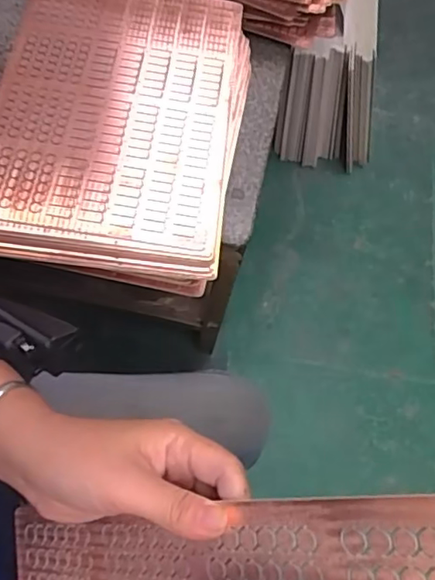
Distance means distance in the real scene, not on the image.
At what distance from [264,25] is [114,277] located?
1.307ft

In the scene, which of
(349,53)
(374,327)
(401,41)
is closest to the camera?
(349,53)

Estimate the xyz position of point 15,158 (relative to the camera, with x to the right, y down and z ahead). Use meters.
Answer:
(-0.198, -0.130, 0.552)

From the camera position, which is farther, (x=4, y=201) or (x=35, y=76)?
(x=35, y=76)

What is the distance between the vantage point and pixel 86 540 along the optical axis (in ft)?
1.183

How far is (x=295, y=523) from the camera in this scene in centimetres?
27.1

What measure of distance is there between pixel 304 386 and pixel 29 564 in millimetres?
794

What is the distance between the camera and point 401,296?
1.195m

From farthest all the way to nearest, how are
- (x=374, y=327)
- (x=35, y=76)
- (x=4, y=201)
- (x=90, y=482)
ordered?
1. (x=374, y=327)
2. (x=35, y=76)
3. (x=4, y=201)
4. (x=90, y=482)

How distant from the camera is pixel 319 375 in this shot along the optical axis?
1125 mm

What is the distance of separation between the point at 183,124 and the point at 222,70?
8.6 centimetres

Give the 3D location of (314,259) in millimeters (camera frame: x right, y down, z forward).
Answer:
(205, -66, 1199)

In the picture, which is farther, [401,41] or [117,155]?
[401,41]

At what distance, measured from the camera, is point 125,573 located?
34.0cm

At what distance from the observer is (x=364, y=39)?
1007 mm

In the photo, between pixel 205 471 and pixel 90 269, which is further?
pixel 90 269

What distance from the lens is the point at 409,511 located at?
9.43 inches

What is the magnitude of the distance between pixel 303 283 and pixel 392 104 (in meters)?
0.548

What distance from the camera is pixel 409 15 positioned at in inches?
57.32

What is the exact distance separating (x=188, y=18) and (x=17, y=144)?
25.0 centimetres

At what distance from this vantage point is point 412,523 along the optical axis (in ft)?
0.782

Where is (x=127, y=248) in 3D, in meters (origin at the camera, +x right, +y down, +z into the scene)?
(-0.086, -0.041, 0.539)

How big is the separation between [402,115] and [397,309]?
0.504m
